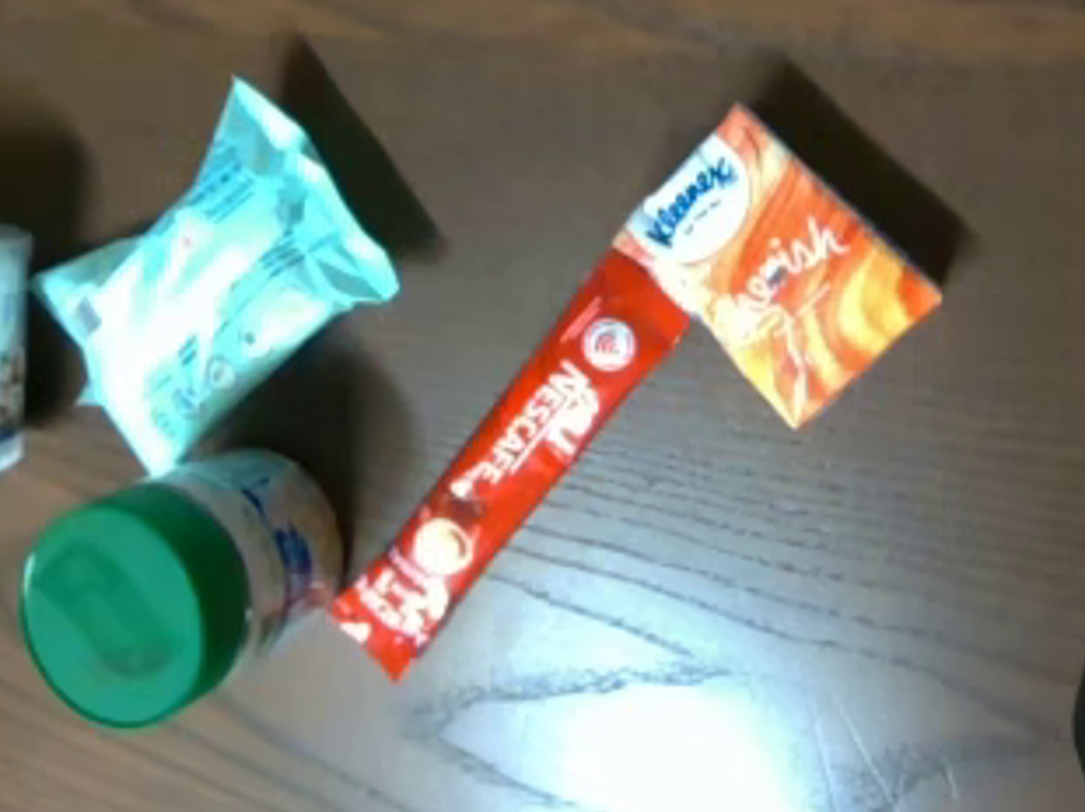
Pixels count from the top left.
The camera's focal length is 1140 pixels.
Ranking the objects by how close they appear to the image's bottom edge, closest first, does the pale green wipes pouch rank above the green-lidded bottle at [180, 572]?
no

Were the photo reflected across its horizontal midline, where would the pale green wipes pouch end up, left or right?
left

